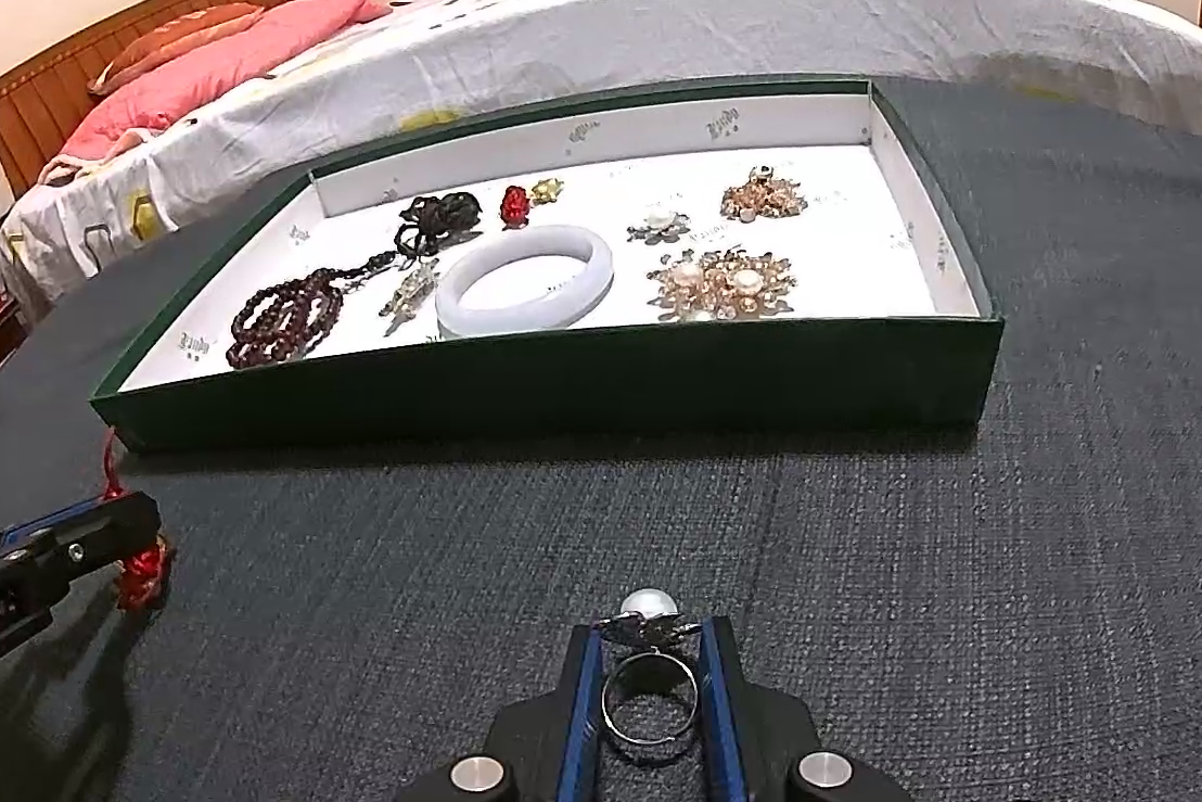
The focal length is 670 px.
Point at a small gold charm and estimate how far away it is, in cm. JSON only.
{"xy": [729, 283], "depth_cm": 20.1}
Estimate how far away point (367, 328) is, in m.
0.246
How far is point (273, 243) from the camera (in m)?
0.314
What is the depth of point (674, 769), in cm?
11.8
